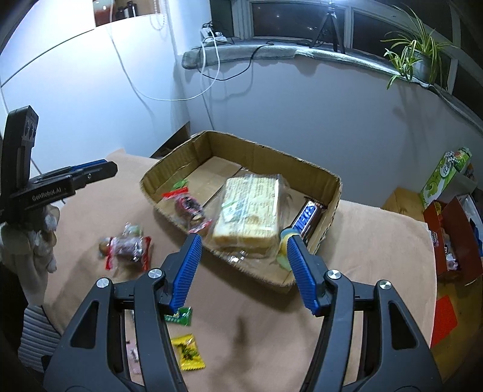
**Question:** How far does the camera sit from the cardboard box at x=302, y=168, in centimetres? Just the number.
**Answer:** 26.6

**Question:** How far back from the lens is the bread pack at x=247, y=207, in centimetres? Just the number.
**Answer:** 24.0

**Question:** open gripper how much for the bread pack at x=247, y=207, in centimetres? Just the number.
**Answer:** 8.6

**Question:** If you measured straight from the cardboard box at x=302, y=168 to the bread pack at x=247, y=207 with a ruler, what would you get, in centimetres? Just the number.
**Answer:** 10.1

